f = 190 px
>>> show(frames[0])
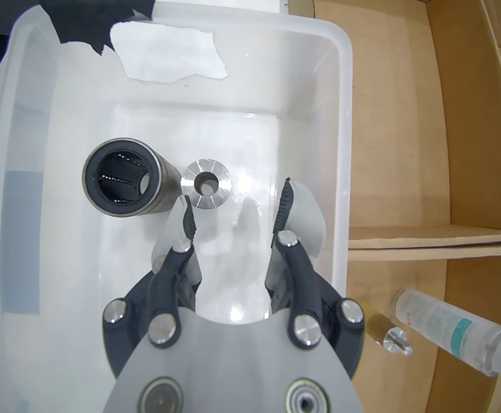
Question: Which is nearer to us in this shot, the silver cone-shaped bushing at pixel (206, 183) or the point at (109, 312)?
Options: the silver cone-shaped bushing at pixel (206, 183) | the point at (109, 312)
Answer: the point at (109, 312)

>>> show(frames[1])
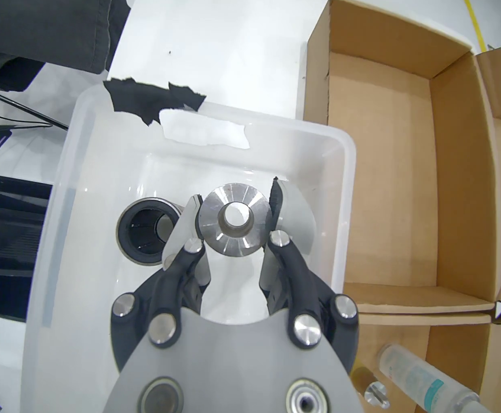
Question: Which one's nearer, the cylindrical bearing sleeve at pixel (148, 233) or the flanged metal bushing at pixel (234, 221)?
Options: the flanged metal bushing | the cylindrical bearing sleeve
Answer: the flanged metal bushing

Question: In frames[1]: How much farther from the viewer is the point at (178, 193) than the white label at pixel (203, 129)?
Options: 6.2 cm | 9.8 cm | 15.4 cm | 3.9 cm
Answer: 6.2 cm

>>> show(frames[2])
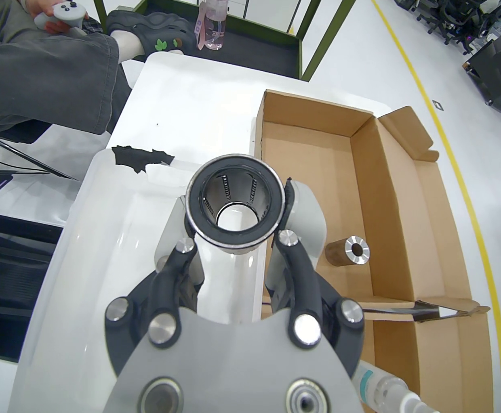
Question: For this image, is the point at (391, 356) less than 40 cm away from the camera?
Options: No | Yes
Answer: Yes

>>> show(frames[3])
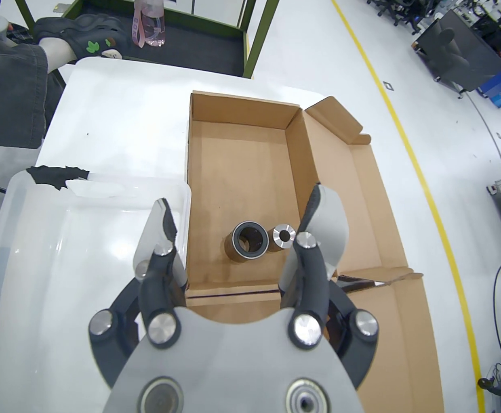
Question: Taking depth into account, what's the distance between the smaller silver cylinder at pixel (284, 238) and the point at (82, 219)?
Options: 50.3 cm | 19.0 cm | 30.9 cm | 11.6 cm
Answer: 30.9 cm

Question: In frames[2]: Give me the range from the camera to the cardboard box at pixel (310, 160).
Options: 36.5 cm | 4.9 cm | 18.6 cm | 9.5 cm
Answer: 36.5 cm

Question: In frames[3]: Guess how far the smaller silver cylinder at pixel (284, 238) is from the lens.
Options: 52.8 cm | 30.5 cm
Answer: 30.5 cm

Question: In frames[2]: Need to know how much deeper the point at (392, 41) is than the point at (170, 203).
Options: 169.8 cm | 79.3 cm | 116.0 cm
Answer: 169.8 cm

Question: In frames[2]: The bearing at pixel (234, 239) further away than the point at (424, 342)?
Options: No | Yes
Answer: No

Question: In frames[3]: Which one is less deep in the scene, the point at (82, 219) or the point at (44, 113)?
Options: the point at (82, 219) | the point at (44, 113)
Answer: the point at (82, 219)

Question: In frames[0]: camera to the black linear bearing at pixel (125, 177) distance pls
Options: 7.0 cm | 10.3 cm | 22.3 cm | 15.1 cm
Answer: 15.1 cm

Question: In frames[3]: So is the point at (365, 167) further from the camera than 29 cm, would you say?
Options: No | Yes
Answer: Yes

